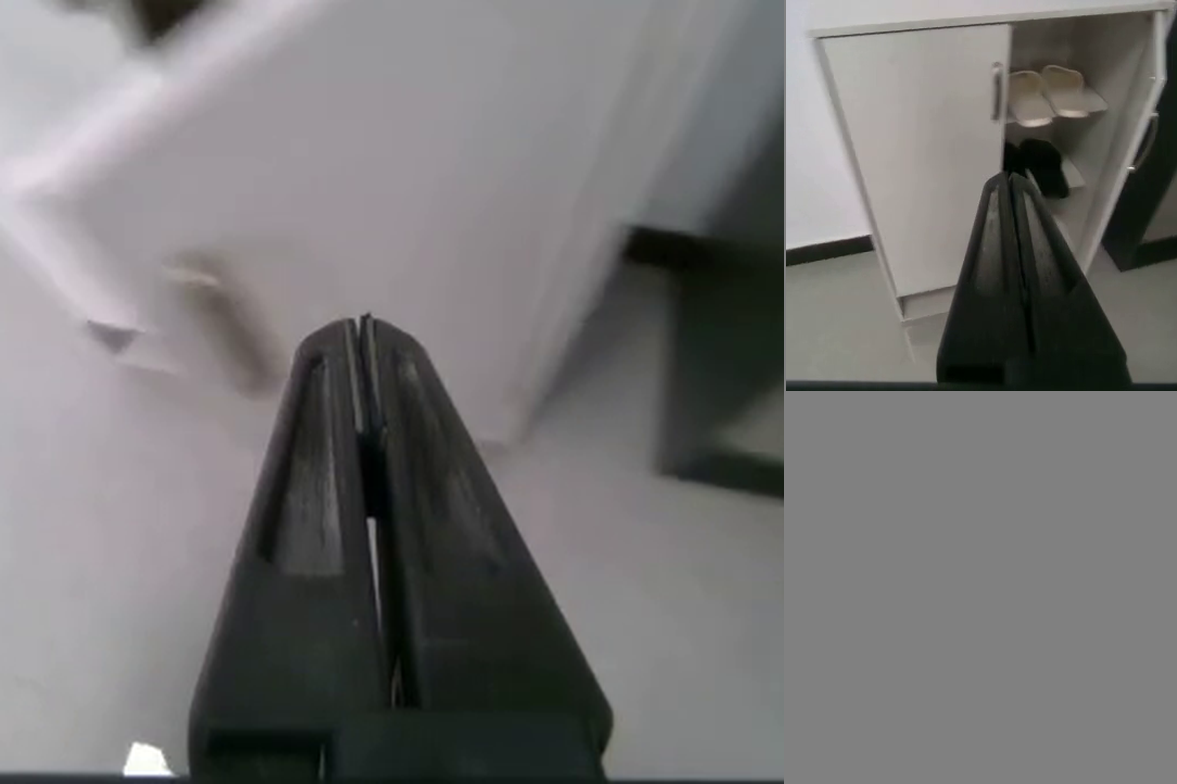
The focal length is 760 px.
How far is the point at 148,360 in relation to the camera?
1036 millimetres

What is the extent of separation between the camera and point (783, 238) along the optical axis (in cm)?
71.6

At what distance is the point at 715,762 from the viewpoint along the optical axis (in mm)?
853

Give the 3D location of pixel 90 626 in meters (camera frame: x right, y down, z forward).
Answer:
(-0.393, 0.305, 0.943)

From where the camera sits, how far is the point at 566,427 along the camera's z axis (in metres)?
0.975

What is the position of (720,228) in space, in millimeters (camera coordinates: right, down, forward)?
(368, -185, 897)

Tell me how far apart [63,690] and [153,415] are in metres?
0.372

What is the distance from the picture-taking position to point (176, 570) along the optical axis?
3.137 feet

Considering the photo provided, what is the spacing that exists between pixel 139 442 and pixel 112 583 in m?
0.193

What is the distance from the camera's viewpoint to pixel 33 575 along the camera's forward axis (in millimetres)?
960

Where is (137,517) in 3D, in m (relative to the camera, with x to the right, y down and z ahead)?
(-0.342, 0.168, 0.977)

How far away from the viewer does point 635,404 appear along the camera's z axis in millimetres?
982

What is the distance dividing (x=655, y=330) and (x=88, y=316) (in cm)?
73.7

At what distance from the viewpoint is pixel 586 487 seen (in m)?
0.958

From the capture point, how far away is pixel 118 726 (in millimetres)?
908

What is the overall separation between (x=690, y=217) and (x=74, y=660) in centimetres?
96.8
